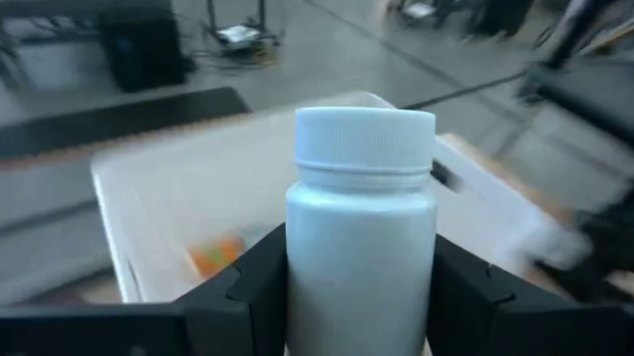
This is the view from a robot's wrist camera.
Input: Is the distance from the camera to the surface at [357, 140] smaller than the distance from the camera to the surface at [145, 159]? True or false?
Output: True
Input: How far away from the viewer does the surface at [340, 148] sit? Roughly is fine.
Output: About 7 cm
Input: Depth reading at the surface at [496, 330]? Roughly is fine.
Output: About 6 cm
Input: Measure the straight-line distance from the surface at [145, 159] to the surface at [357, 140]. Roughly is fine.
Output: About 36 cm
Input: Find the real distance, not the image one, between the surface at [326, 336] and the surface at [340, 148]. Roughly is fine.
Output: About 4 cm
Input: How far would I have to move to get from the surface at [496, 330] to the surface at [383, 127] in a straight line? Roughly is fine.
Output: About 4 cm
